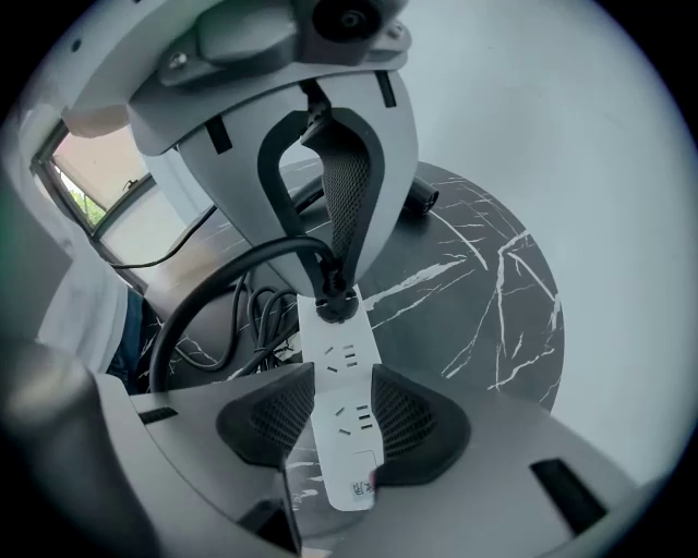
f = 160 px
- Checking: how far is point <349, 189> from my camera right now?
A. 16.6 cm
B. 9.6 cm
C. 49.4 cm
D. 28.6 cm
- B
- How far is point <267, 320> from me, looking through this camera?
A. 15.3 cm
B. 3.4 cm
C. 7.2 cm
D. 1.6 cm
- A
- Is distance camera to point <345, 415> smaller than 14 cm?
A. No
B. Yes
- B
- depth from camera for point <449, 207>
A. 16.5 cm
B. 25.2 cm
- B
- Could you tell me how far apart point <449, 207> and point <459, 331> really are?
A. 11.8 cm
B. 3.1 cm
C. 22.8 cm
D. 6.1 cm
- C
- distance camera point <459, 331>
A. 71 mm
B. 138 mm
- B
